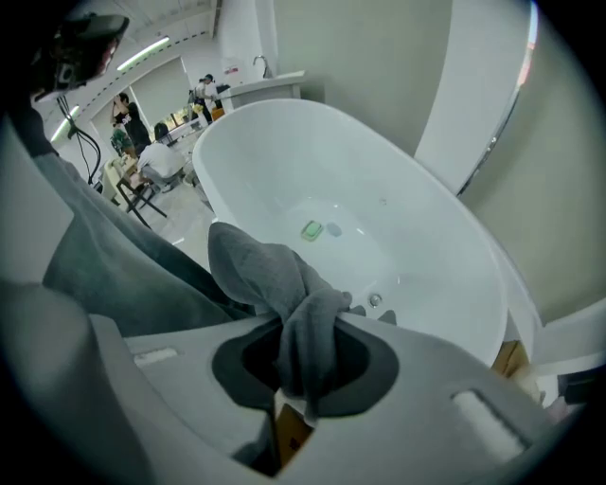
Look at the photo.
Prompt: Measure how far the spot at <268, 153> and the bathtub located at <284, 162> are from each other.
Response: 0.100 m

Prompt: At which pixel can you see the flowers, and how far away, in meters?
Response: I can't find the flowers in this picture.

